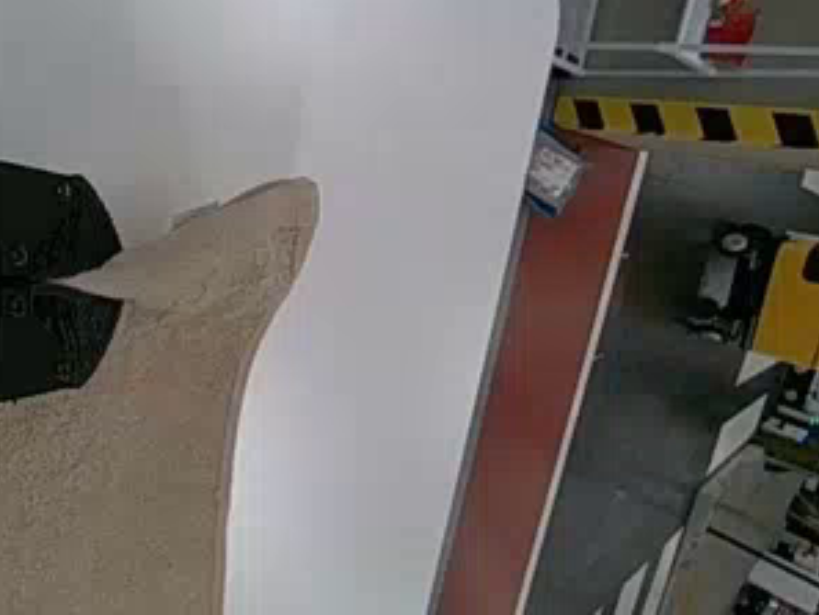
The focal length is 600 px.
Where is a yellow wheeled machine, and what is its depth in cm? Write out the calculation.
Location: (784, 285)
Endpoints: (760, 351), (797, 238)
Apparent size = sqrt((797 - 760)**2 + (351 - 238)**2) = 119 px
Real size ~ 71.0 cm
Distance = focal length * real size / apparent size = 600 * 71.0 / 119 = 358.0 cm
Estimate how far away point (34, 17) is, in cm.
22.2
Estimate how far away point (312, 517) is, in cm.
41.2
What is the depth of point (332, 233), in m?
0.352
